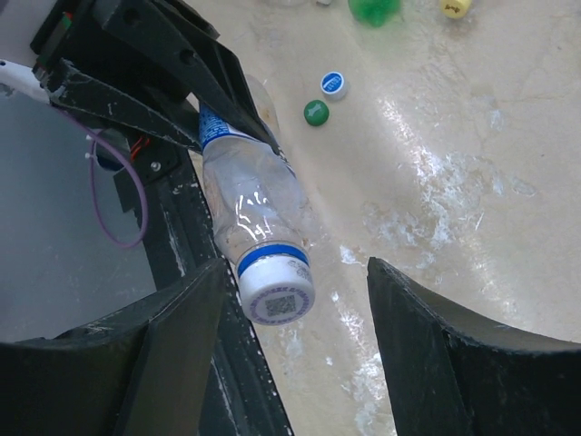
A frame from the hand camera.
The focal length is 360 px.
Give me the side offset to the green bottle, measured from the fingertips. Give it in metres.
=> right by 0.094
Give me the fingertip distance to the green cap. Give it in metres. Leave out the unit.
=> 0.316
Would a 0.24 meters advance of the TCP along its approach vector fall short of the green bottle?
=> yes
